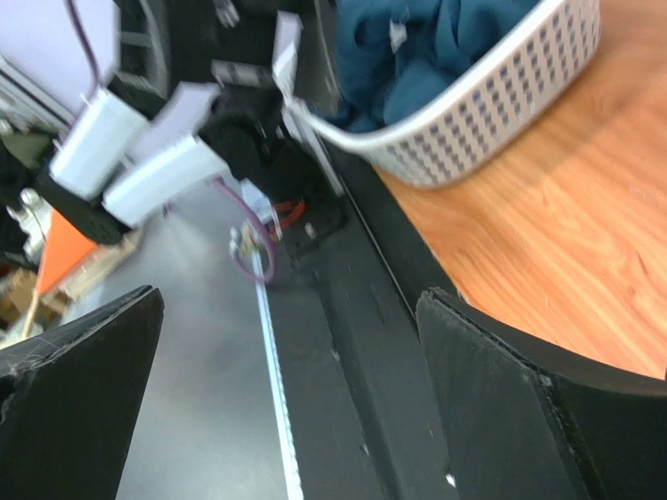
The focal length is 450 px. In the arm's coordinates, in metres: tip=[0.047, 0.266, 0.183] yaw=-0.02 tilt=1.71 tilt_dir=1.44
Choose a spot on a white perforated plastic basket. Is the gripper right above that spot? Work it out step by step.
White perforated plastic basket: at (429, 150)
Where the gripper would land: (490, 469)
Error right in the image ≈ 0.049 m (measured in the arm's xy plane; from this camera angle, the point appears left of the landing spot)
Error up in the image ≈ 0.196 m
Image right, in the arm's axes = (cos(yaw), sin(yaw)) = (cos(-0.02), sin(-0.02)) = (1.000, -0.020)
Image up, in the arm's axes = (-sin(yaw), cos(yaw)) = (0.020, 1.000)
Move = error right · image right + error up · image up = 0.049 · (1.000, -0.020) + 0.196 · (0.020, 1.000) = (0.053, 0.195) m
Target = tip + move = (0.047, 0.266) + (0.053, 0.195) = (0.100, 0.461) m
Distance to move = √(0.053² + 0.195²) = 0.202 m
Lined up (within 0.02 m)? 0.202 ≥ 0.02, so no
